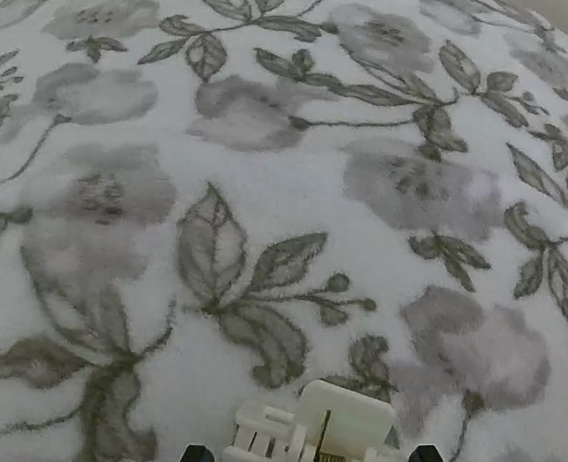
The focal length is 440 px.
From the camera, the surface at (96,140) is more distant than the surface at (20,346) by 0.048m.
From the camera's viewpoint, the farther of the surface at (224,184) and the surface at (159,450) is the surface at (224,184).
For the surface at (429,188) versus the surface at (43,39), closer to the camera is the surface at (429,188).
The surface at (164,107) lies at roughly 0.192m from the camera.
